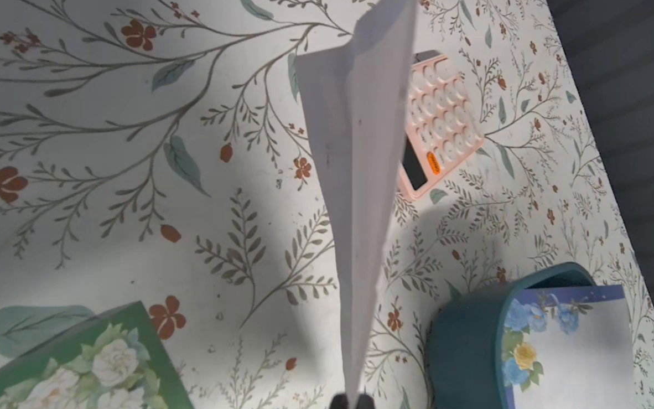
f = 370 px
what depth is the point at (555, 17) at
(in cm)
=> 59.4 cm
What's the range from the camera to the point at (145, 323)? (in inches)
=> 6.7 in
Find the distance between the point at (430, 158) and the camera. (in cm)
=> 27.9 cm
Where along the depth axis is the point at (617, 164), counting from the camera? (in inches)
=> 22.9 in
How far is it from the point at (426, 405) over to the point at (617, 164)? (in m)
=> 0.559 m
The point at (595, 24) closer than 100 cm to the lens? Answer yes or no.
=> yes
